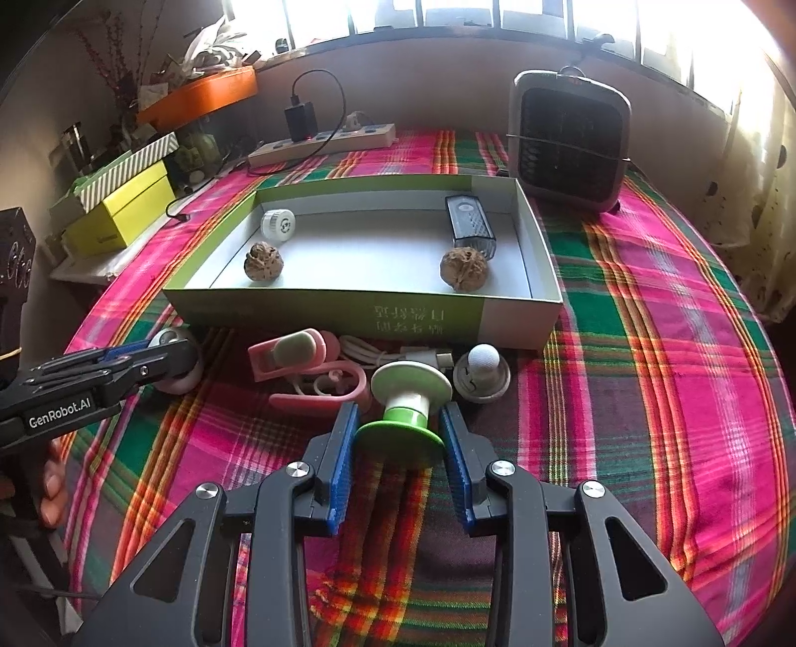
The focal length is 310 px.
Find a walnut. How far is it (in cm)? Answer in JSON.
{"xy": [462, 268], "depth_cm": 16.2}
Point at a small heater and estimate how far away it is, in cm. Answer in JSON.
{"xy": [567, 122], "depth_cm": 18.3}
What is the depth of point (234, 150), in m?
0.496
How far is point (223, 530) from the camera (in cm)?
5.7
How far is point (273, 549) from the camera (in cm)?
4.8
